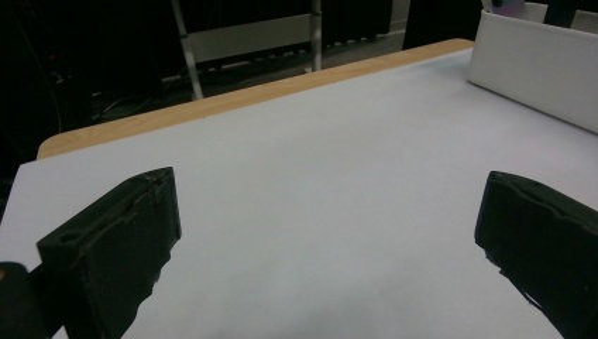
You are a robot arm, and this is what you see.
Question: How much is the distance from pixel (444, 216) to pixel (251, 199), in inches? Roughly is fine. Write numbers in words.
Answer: Six inches.

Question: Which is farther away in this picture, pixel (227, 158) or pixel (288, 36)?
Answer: Pixel (288, 36).

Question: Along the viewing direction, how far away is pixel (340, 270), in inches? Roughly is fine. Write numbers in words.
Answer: Nine inches.

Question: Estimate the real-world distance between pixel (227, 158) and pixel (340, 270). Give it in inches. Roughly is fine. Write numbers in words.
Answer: Seven inches.

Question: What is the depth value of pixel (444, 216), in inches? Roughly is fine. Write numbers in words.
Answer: Ten inches.

